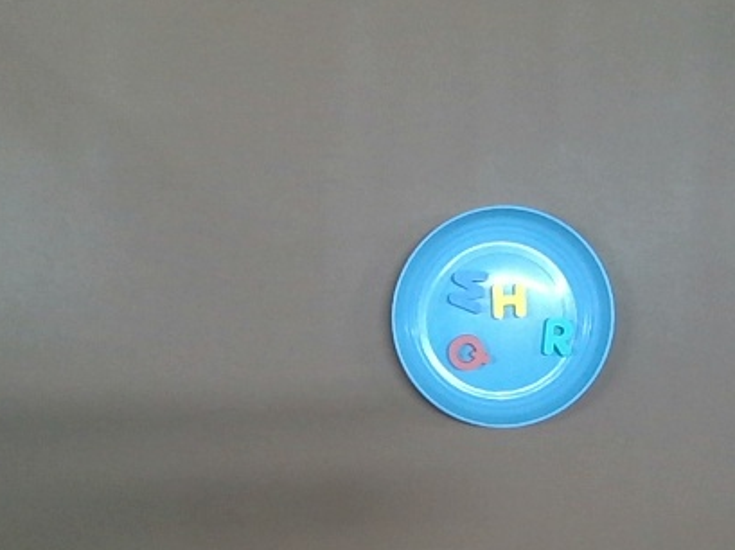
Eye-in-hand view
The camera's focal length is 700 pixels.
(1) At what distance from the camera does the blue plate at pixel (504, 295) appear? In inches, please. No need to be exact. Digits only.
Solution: 25
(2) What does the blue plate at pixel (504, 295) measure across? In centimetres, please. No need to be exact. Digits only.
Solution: 20
